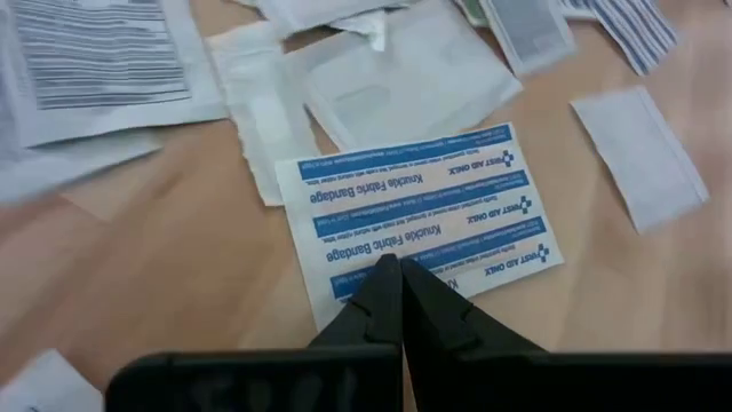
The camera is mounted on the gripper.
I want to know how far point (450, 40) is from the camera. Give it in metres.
roughly 0.148 metres
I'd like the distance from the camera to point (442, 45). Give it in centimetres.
roughly 14.5 centimetres
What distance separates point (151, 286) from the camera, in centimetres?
roughly 8.9 centimetres
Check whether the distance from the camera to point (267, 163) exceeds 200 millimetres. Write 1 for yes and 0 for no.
0
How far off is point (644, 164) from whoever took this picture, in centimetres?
roughly 16.6 centimetres
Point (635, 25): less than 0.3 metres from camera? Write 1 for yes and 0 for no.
1
